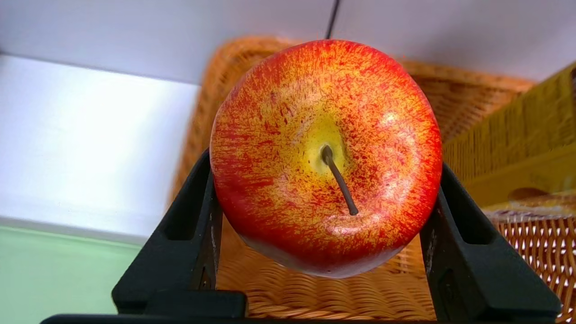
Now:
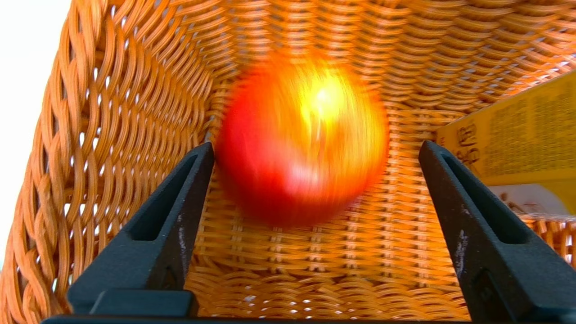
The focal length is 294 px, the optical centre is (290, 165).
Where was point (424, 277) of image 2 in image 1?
[404, 267]
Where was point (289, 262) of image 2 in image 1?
hidden
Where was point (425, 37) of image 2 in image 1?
hidden
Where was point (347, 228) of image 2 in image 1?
hidden
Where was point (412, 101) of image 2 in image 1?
hidden
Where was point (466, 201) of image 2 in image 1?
on the gripper
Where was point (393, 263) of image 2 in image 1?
hidden
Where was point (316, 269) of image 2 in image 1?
hidden
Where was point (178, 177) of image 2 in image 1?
on the gripper
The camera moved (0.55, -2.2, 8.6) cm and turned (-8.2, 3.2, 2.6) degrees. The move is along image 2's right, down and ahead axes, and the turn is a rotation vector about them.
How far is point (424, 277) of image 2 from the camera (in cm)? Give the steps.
Same point in image 1: (404, 267)
Lens distortion: small
With the camera's turn undone = (404, 267) rotated by (8.2, -3.2, -2.6) degrees = (385, 216)
Parallax in y = 216 - 277 = -61 px
Pixels from centre = 216 - 165 = 51 px
Depth = (focal length * move down - pixels from centre * move ahead) / parallax = (294 * (-2.2) - 51 * 8.6) / (-61) = (-646.8 - 438.6) / (-61) = -1085.4 / (-61) = 17.8 cm
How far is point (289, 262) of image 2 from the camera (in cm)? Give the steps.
Same point in image 1: hidden, so can't triangulate
Depth: about 17.4 cm
